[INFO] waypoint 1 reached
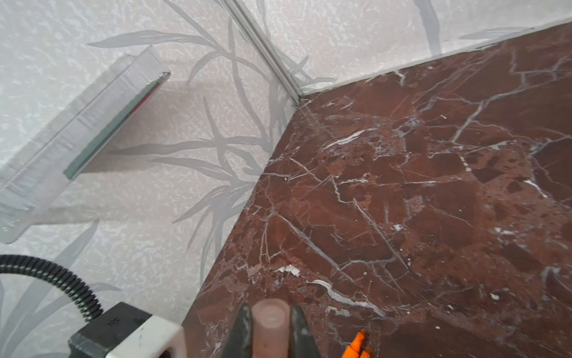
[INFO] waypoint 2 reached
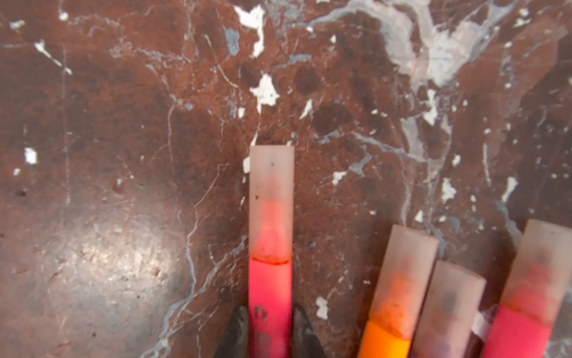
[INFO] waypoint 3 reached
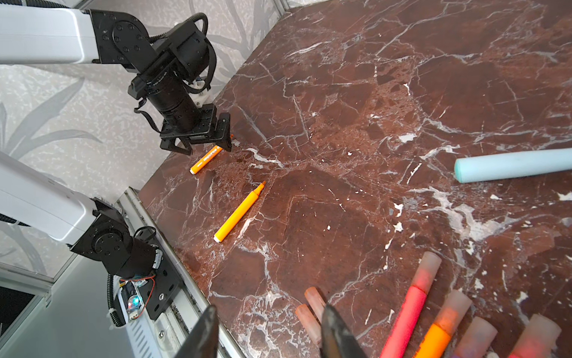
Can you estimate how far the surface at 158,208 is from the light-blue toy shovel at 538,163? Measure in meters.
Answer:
0.617 m
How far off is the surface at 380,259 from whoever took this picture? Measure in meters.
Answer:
0.297 m
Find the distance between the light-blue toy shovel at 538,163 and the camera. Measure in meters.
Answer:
0.258 m
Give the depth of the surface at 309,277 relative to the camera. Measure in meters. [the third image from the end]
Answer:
0.423 m
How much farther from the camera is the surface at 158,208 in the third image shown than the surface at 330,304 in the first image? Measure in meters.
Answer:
0.183 m
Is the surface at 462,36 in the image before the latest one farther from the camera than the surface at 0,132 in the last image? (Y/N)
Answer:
N
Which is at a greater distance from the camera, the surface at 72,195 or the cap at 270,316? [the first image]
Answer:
the surface at 72,195
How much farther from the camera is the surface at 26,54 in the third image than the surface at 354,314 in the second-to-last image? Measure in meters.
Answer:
0.150 m
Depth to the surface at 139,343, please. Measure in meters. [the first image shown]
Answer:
0.117 m
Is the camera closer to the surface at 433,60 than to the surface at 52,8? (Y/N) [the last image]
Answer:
N
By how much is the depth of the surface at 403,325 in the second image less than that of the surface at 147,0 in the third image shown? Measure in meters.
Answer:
0.495 m
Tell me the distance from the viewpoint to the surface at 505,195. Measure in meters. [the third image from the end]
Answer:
0.333 m
